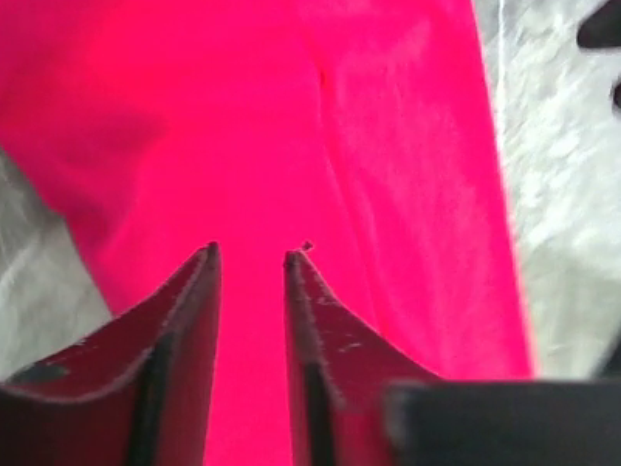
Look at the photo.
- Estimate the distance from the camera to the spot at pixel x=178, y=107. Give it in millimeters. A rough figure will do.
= 203
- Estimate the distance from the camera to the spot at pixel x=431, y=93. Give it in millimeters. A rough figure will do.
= 299
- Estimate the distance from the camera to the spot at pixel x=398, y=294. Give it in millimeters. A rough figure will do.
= 308
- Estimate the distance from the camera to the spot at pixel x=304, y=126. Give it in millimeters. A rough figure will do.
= 244
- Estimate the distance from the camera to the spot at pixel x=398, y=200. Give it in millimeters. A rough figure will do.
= 296
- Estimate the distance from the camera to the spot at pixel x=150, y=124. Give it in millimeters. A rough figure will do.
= 197
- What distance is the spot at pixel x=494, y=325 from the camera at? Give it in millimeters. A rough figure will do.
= 382
